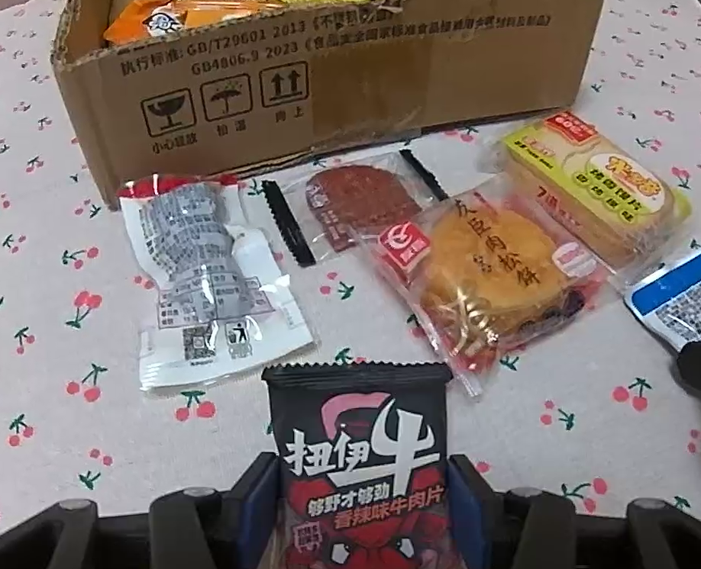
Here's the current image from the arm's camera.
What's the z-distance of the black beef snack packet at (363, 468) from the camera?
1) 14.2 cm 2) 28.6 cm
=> 1
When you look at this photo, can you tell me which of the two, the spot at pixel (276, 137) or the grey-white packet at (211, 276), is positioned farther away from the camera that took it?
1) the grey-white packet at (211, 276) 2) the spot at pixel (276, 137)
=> 2
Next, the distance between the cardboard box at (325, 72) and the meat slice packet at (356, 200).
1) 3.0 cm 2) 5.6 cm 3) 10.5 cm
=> 2
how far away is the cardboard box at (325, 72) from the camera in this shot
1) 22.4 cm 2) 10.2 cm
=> 1
